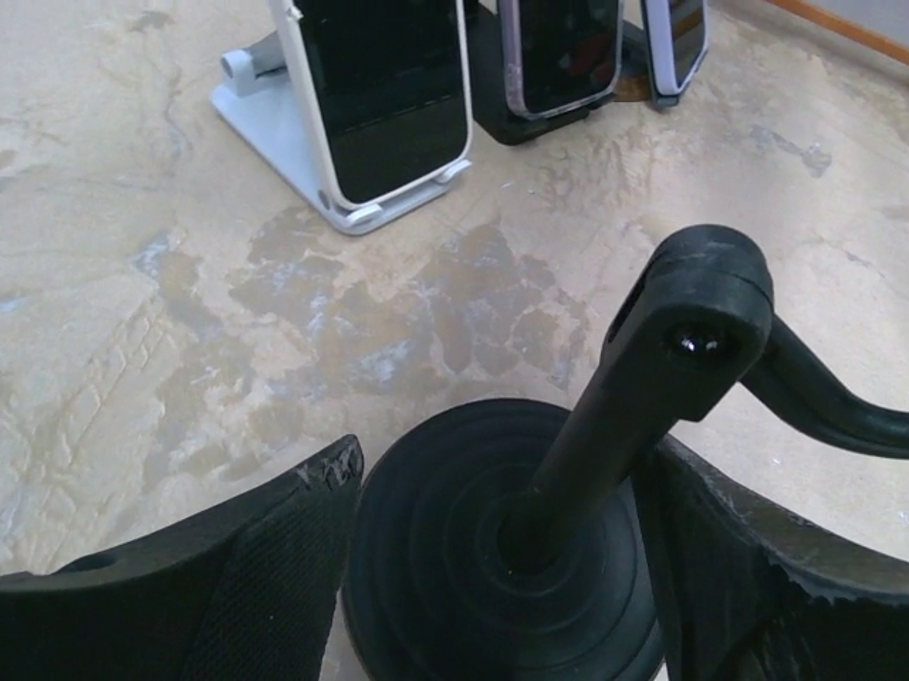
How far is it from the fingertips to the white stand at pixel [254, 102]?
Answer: About 9 inches.
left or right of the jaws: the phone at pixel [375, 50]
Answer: Left.
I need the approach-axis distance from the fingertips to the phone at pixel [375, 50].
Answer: About 6 inches.
